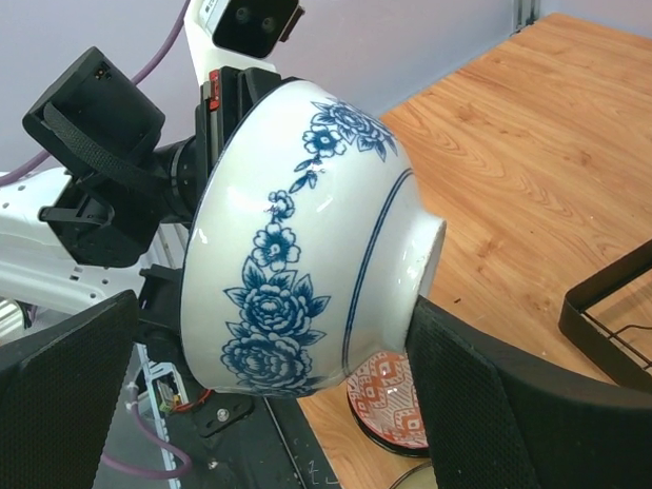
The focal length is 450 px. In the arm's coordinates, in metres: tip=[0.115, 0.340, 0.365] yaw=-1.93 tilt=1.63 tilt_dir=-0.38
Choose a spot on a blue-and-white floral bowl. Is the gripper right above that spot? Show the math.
Blue-and-white floral bowl: at (317, 240)
Where the gripper would land: below the picture
Gap right in the picture ≈ 0.025 m
Gap up in the picture ≈ -0.007 m, ignoring height (the point only appears above the landing spot because of the viewpoint)
Picture right, in the arm's axes = (cos(yaw), sin(yaw)) = (cos(-1.93), sin(-1.93)) = (-0.352, -0.936)
Picture up, in the arm's axes = (-sin(yaw), cos(yaw)) = (0.936, -0.352)
Move = gap right × picture right + gap up × picture up = 0.025 × (-0.352, -0.936) + (-0.007) × (0.936, -0.352) = (-0.015, -0.021) m
Goal = tip + move = (0.115, 0.340) + (-0.015, -0.021) = (0.100, 0.319) m
Length of the move = √((-0.015)² + (-0.021)²) = 0.026 m
Lined up (within 0.02 m)? 0.026 ≥ 0.02, so no
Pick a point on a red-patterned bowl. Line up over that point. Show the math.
Red-patterned bowl: at (381, 397)
Where the gripper would land: below the picture
Gap right in the picture ≈ -0.005 m
Gap up in the picture ≈ 0.098 m
Picture right, in the arm's axes = (cos(yaw), sin(yaw)) = (cos(-1.93), sin(-1.93)) = (-0.352, -0.936)
Picture up, in the arm's axes = (-sin(yaw), cos(yaw)) = (0.936, -0.352)
Move = gap right × picture right + gap up × picture up = -0.005 × (-0.352, -0.936) + 0.098 × (0.936, -0.352) = (0.093, -0.030) m
Goal = tip + move = (0.115, 0.340) + (0.093, -0.030) = (0.208, 0.310) m
Length of the move = √(0.093² + (-0.030)²) = 0.098 m
Lined up before the move (within 0.02 m)? 0.098 ≥ 0.02, so no
